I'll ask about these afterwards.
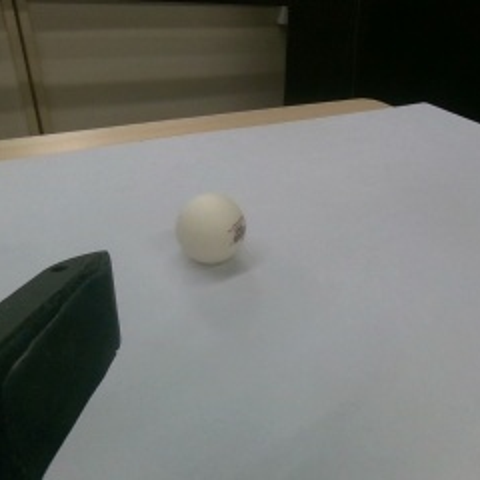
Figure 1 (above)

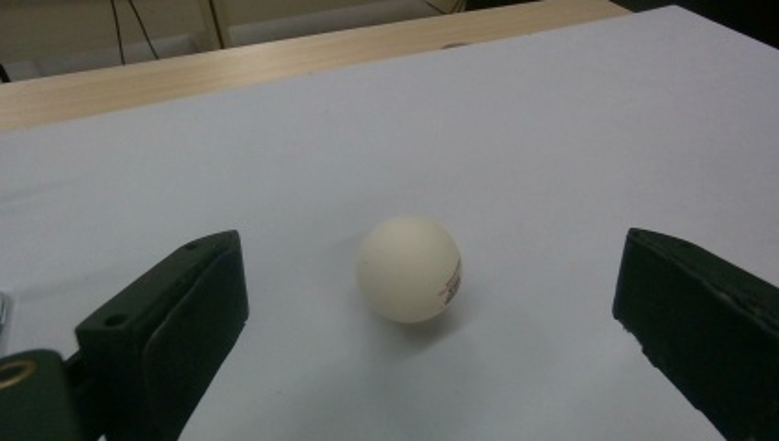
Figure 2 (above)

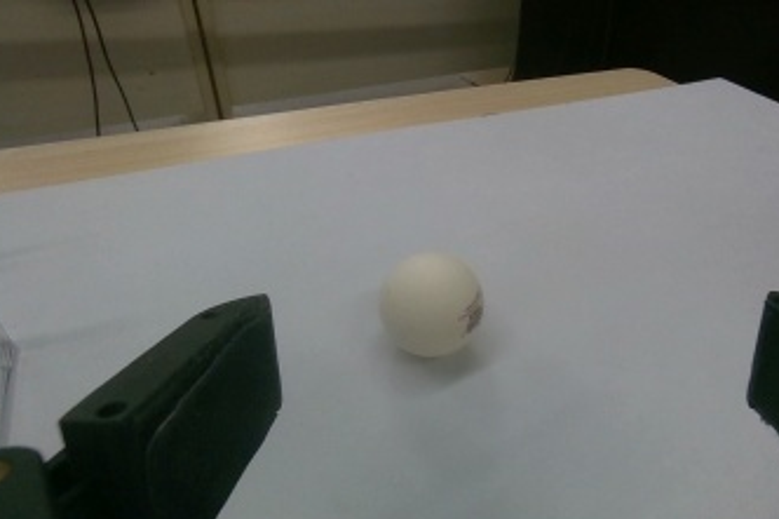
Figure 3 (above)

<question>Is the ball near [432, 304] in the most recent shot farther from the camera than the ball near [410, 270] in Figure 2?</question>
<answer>yes</answer>
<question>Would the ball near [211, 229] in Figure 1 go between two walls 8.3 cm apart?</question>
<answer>yes</answer>
